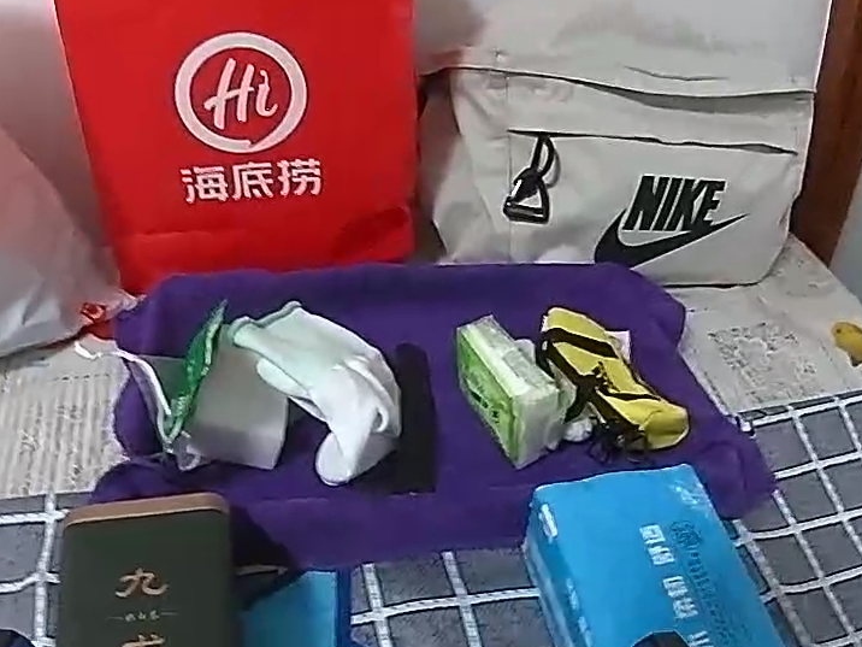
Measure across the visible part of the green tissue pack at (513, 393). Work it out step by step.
Real size ≈ 8.6 cm
Opposite edges: (467, 324), (551, 449)
Apparent size = sqrt((551 - 467)^2 + (449 - 324)^2) = 151 px
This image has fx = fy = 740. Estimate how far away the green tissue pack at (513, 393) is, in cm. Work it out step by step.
Distance = focal length * real size / apparent size = 740 * 8.6 / 151 = 42.1 cm
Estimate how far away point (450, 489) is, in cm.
36.5
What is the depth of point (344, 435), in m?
0.36
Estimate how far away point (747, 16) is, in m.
0.56
